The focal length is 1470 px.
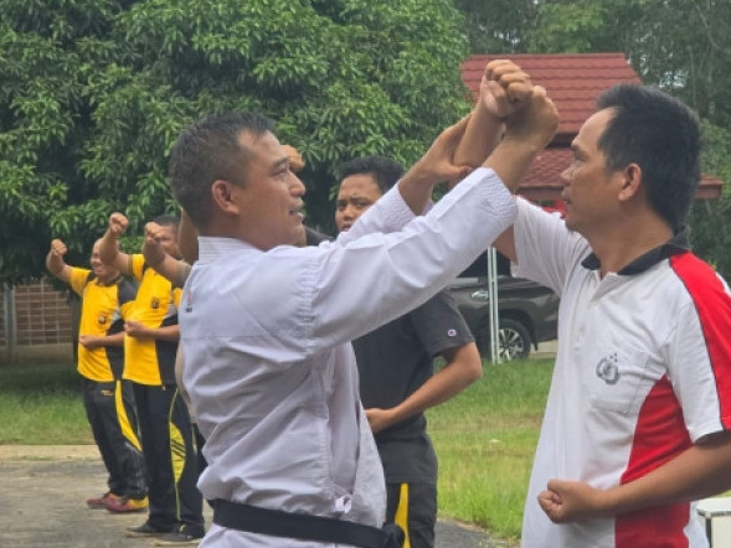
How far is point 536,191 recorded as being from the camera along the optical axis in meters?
19.0

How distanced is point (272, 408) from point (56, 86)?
1457 centimetres

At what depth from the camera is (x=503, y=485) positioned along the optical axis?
10.2 metres

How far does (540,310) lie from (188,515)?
1368cm

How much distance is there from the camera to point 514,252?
12.0ft

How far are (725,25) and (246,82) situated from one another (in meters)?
16.6

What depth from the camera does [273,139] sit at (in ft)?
10.8

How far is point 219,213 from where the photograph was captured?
10.7ft

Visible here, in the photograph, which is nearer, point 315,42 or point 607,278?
point 607,278

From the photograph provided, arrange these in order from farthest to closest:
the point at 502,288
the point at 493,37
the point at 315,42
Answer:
the point at 493,37
the point at 502,288
the point at 315,42

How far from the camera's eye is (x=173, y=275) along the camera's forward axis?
6984 millimetres

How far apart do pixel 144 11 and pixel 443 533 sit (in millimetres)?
9622

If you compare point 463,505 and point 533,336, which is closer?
point 463,505

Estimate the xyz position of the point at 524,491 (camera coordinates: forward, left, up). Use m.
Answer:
(9.97, -1.07, -1.47)

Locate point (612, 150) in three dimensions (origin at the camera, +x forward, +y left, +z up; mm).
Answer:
(3228, -541, 270)

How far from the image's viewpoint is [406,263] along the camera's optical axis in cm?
290

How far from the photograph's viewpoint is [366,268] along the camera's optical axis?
2.92 meters

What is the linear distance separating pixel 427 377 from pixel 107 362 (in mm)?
5467

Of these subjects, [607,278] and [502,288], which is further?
[502,288]

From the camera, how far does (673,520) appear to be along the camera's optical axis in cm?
316

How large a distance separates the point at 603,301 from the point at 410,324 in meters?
1.79

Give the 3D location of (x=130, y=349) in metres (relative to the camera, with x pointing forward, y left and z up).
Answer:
(9.02, 1.44, -0.46)

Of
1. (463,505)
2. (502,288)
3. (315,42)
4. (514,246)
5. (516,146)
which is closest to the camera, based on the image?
(516,146)
